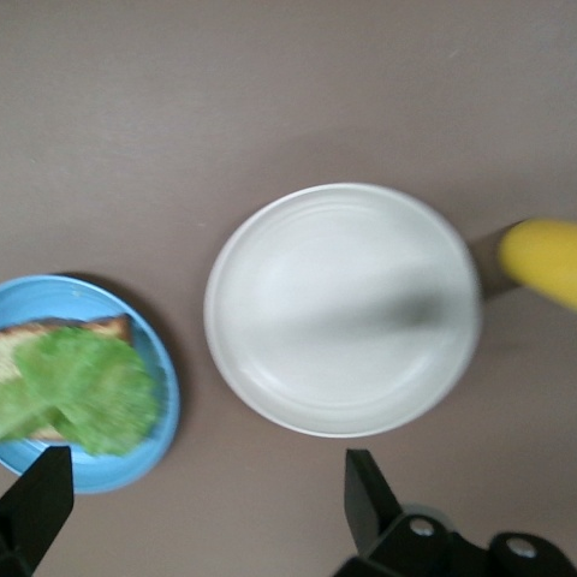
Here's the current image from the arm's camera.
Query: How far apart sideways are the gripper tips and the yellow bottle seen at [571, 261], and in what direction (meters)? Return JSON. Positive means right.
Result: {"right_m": 0.191}
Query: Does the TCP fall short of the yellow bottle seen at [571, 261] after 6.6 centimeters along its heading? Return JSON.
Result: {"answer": true}
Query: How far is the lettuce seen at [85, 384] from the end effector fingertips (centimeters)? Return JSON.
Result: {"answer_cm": 23.5}
